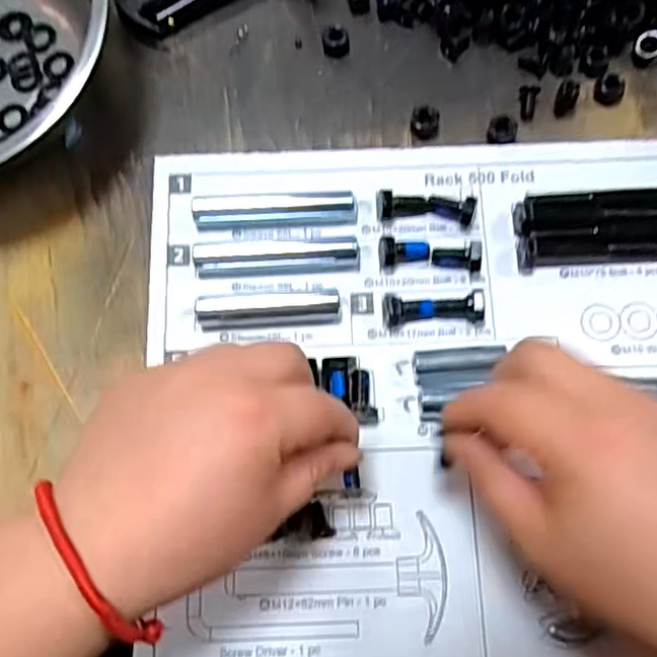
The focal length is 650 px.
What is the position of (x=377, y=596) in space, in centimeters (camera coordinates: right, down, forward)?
(2.4, 12.9, 31.4)

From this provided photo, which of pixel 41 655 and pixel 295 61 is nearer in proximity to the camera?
pixel 41 655

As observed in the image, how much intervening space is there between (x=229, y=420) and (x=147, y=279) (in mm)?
159

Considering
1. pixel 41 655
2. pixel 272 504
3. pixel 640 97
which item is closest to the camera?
pixel 41 655

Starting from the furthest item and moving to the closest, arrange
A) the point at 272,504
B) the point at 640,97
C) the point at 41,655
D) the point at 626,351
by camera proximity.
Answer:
1. the point at 640,97
2. the point at 626,351
3. the point at 272,504
4. the point at 41,655

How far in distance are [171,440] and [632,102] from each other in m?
0.33

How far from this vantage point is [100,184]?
37.7 cm

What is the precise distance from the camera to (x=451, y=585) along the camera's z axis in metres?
0.31

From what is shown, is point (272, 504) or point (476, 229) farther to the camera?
point (476, 229)

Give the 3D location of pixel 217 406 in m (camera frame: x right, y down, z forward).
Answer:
(-0.039, 0.027, 0.230)

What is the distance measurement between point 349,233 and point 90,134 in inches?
6.52

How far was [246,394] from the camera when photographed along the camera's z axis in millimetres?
233

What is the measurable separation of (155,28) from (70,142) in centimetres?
8.6

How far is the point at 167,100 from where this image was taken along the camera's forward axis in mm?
391

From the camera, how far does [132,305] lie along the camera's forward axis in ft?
1.17

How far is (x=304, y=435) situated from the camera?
0.24m

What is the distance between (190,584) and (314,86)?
0.29 metres

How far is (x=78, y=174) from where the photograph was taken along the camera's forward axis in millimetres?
380

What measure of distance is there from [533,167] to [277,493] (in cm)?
24.1

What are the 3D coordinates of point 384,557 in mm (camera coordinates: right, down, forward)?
(28, 112, 318)

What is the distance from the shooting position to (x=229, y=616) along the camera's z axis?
311 mm

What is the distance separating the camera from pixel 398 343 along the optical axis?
0.35 m

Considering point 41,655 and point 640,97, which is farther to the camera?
point 640,97
